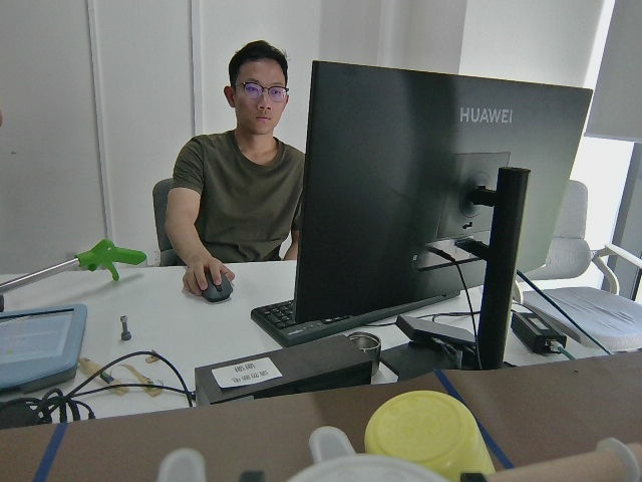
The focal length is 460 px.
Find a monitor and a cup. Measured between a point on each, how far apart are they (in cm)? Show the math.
Monitor: pixel (402, 141), depth ~ 56.8 cm
Cup: pixel (424, 427), depth ~ 23.2 cm
Gap in the image plane ~ 22.0 cm
Depth gap = 56.8 - 23.2 = 33.6 cm
Total distance = sqrt(gap in the image plane**2 + depth gap**2) = sqrt(22.0**2 + 33.6**2) = 40.2 cm
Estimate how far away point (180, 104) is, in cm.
216.0
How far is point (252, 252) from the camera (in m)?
1.459
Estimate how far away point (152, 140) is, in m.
2.176
